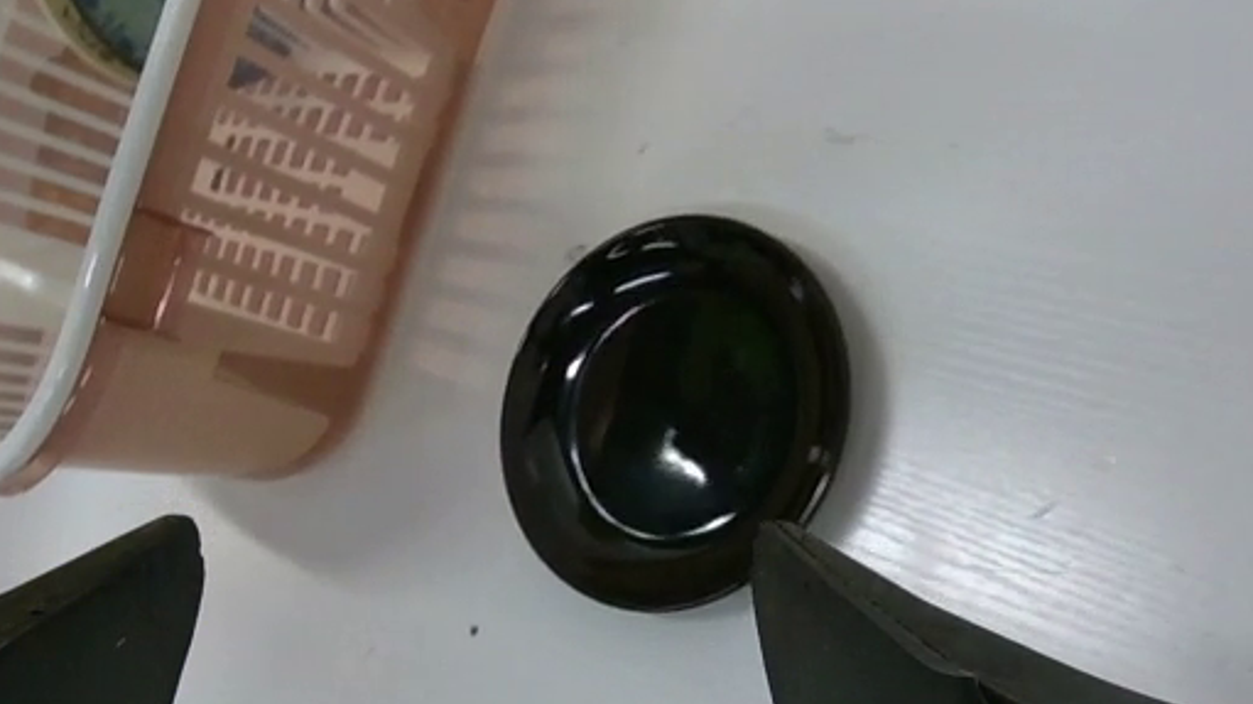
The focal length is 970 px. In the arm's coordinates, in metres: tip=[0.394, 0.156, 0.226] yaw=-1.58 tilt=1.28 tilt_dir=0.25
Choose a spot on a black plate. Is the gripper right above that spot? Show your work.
Black plate: pixel (680, 405)
Where the gripper would land: (927, 634)
Offset right in the picture ≈ -0.076 m
Offset up in the picture ≈ 0.088 m
Picture right, in the arm's axes = (cos(yaw), sin(yaw)) = (cos(-1.58), sin(-1.58)) = (-0.009, -1.000)
Picture up, in the arm's axes = (-sin(yaw), cos(yaw)) = (1.000, -0.009)
Move = offset right × picture right + offset up × picture up = -0.076 × (-0.009, -1.000) + 0.088 × (1.000, -0.009) = (0.089, 0.075) m
Target = tip + move = (0.394, 0.156) + (0.089, 0.075) = (0.483, 0.231) m
Distance to move = √(0.089² + 0.075²) = 0.116 m
Lined up (within 0.02 m)? 0.116 ≥ 0.02, so no
